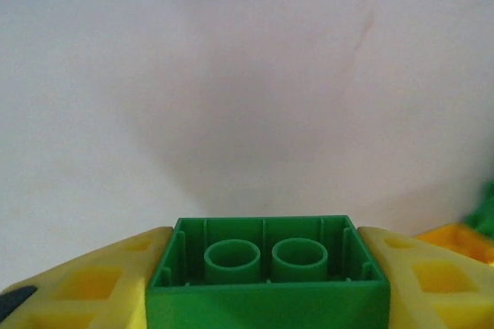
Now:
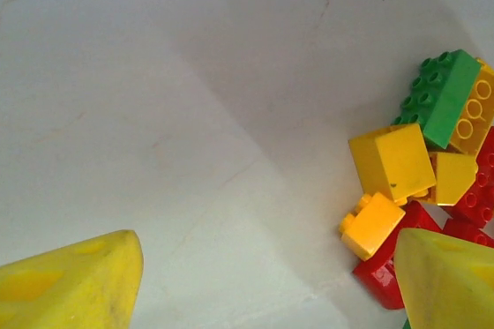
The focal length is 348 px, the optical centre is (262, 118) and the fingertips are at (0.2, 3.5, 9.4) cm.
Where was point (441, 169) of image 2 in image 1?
out of view
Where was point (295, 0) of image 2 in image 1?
[310, 25]
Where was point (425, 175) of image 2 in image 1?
out of view
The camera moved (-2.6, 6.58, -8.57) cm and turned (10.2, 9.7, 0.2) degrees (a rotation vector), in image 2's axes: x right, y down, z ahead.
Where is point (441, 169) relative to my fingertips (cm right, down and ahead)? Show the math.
Match in image 1: out of view, so can't triangulate
Depth by eye ≈ 20.6 cm
Right of the camera = (x - centre x) · depth / focal length = (441 - 262) · 20.6 / 348 = 10.6 cm
Down from the camera = (y - centre y) · depth / focal length = (169 - 118) · 20.6 / 348 = 3.0 cm
Offset = (right, down, depth) - fingertips = (10.6, 3.0, 20.6) - (0.2, 3.5, 9.4) = (10.4, -0.5, 11.2) cm
Between the fingers? no
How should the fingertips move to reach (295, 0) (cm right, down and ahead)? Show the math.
Match in image 1: (310, 25)
Lens distortion: small
Without the rotation = (310, 25) rotated by (-10.2, -9.7, -0.2) degrees = (250, 90)
Parallax in y = 90 - 0 = 90 px
Pixels from centre = 90 - 118 = -28 px
Depth = (focal length · move down - pixels from centre · move ahead) / parallax = (348 · 6.58 - (-28) · (-8.57)) / 90 = (2289.84 - 239.96) / 90 = 2049.88 / 90 = 22.8 cm
Right of the camera = (x - centre x) · depth / focal length = (295 - 262) · 22.8 / 348 = 2.2 cm
Down from the camera = (y - centre y) · depth / focal length = (0 - 118) · 22.8 / 348 = -7.7 cm
Offset = (right, down, depth) - fingertips = (2.2, -7.7, 22.8) - (0.2, 3.5, 9.4) = (2.0, -11.2, 13.4) cm
Between the fingers? no
